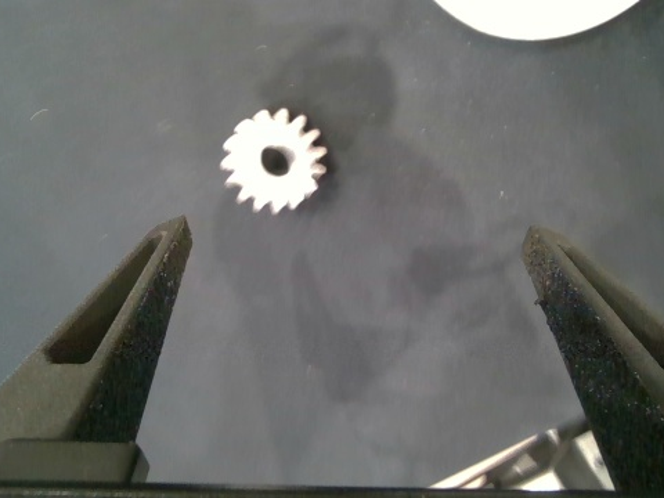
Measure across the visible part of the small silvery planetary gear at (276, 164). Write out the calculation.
True span ≈ 4.1 cm
Edges: (243, 122), (303, 198)
Span in pixels = sqrt((303 - 243)^2 + (198 - 122)^2) = 97 px
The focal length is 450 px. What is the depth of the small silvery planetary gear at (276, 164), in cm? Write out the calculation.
Distance from the camera = focal length * true span / span in pixels = 450 * 4.1 / 97 = 19.0 cm
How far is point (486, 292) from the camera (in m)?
0.245
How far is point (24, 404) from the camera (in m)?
0.068
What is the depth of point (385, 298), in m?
0.244
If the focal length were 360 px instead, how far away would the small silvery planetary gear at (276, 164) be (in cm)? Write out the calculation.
Distance from the camera = focal length * true span / span in pixels = 360 * 4.1 / 97 = 15.2 cm
